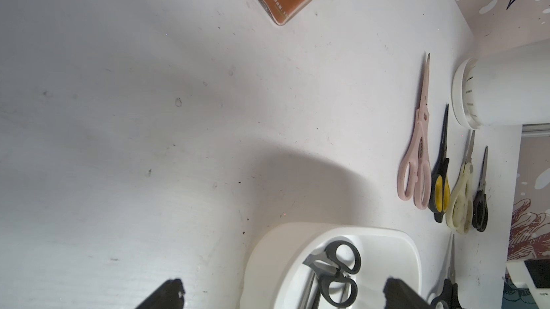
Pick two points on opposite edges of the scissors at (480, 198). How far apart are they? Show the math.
Actual span ≈ 15.1 cm
Edges: (479, 231), (483, 155)
Apparent span = √((483 - 479)² + (231 - 155)²) = 76 px
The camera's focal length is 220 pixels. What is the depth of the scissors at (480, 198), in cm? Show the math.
Distance = focal length · actual span / apparent span = 220 · 15.1 / 76 = 43.7 cm
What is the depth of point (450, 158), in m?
0.387
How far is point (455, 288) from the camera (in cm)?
38.0
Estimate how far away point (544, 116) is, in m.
0.316
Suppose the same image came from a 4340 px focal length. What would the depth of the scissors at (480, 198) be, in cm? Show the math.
Distance = focal length · actual span / apparent span = 4340 · 15.1 / 76 = 862.3 cm
